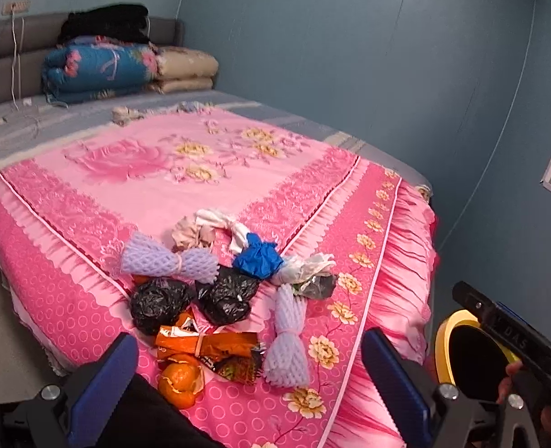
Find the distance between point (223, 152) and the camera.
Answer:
The camera is separated from point (223, 152) by 33.2 inches.
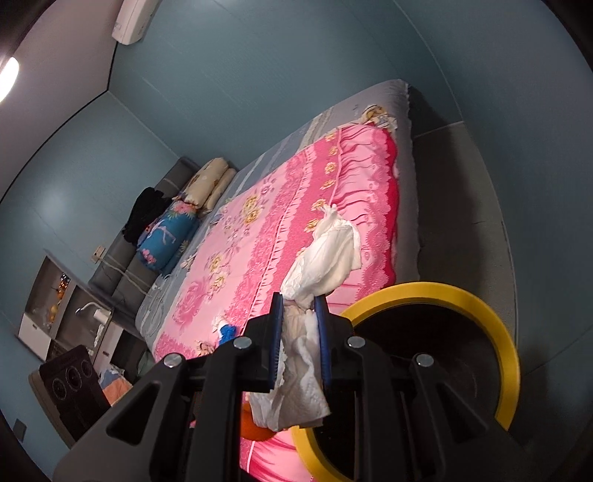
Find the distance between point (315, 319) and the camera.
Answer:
The camera is separated from point (315, 319) by 4.2 inches.
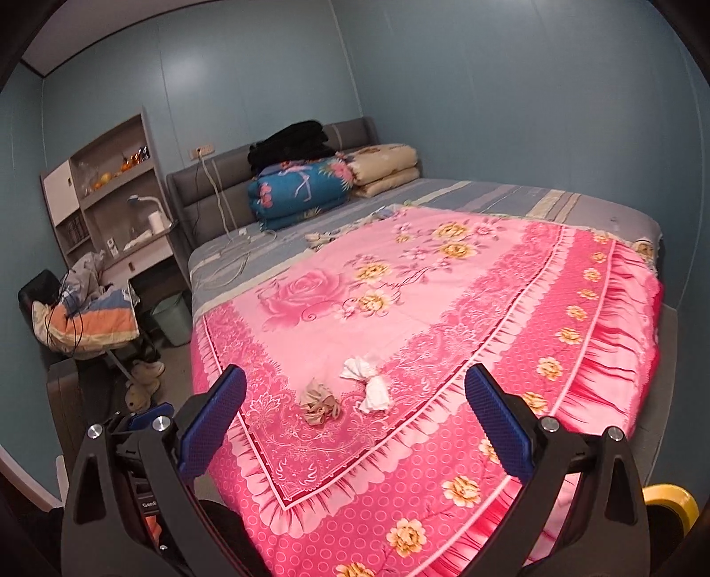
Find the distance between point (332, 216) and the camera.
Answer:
The camera is separated from point (332, 216) by 62.1 inches.
